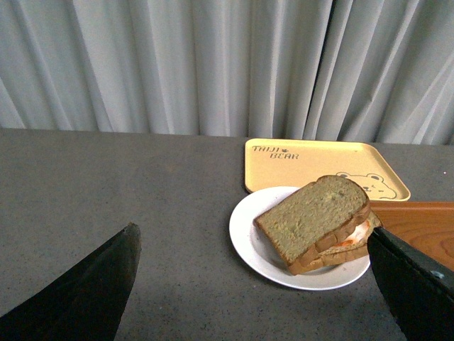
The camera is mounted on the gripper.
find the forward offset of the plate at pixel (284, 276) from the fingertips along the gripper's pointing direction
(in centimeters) Roughly 15.8 cm.
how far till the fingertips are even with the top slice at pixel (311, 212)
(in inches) 8.9 in or so.
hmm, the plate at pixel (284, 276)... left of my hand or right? right
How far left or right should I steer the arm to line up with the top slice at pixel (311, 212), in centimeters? 10.6 cm right or so.
